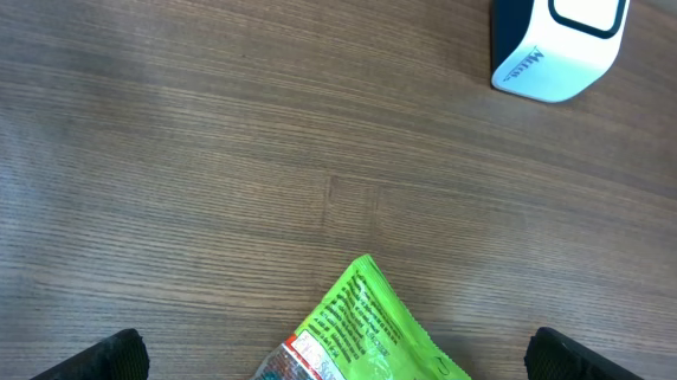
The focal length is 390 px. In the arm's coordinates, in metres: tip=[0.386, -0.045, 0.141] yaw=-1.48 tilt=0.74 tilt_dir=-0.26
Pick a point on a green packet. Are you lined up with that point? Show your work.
Green packet: pixel (358, 372)
Going straight down, the gripper lands at: (264, 323)
Gap right in the image ≈ 0.054 m
Gap up in the image ≈ -0.028 m
Image right, in the arm's axes = (cos(yaw), sin(yaw)) = (cos(-1.48), sin(-1.48)) = (0.091, -0.996)
Image up, in the arm's axes = (-sin(yaw), cos(yaw)) = (0.996, 0.091)
Move = gap right × image right + gap up × image up = 0.054 × (0.091, -0.996) + (-0.028) × (0.996, 0.091) = (-0.023, -0.056) m
New position = tip + move = (0.386, -0.045) + (-0.023, -0.056) = (0.363, -0.101) m
Distance to move = √((-0.023)² + (-0.056)²) = 0.061 m
Lined up (within 0.02 m)? 0.061 ≥ 0.02, so no
